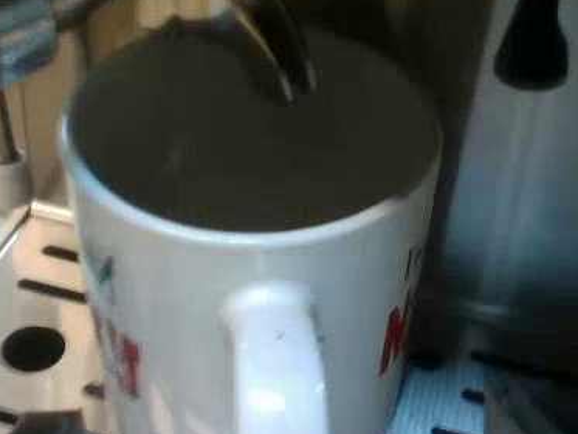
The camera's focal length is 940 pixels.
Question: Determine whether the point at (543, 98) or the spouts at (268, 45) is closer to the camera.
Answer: The spouts at (268, 45)

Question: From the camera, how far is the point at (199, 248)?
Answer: 17.6 centimetres

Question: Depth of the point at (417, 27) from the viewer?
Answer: 22.9 centimetres

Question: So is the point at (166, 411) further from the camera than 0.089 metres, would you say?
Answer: Yes

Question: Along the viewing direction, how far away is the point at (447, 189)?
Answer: 25.9 centimetres

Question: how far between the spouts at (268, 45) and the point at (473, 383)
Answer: 12.6 centimetres

